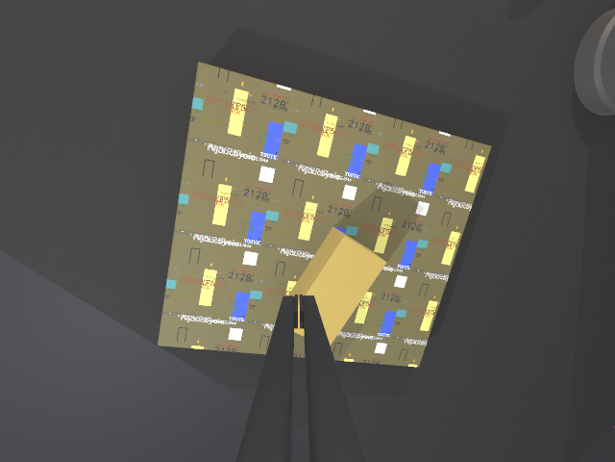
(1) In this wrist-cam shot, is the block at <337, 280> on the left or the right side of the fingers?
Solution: right
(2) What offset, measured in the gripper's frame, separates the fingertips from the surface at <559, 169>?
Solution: 25.2 cm right, 5.9 cm up and 16.8 cm forward
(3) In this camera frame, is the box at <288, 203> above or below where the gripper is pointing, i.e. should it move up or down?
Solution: up
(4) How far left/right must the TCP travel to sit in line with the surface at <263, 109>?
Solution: 2.3 cm left
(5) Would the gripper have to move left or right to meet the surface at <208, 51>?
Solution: left
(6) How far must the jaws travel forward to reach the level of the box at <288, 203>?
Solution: 10.5 cm
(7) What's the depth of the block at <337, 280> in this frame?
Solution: 22.5 cm
